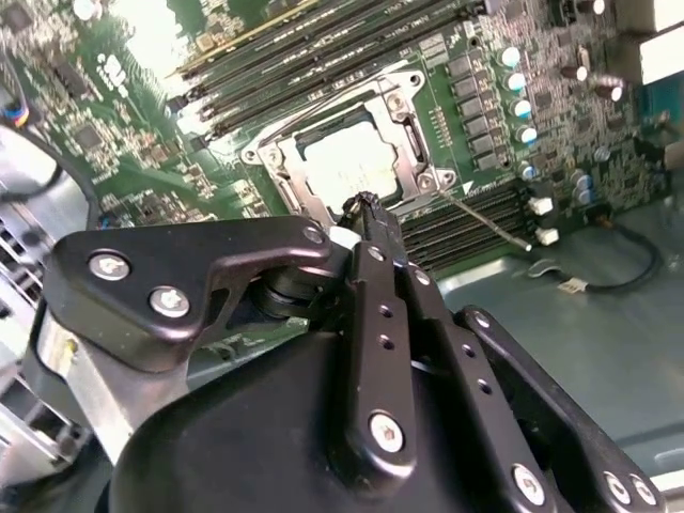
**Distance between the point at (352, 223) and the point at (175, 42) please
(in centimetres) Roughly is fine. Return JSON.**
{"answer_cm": 13}

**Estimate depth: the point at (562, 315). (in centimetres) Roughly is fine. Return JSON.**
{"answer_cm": 21}

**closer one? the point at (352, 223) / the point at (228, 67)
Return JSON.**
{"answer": "point at (352, 223)"}

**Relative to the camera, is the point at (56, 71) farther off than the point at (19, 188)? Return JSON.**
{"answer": false}

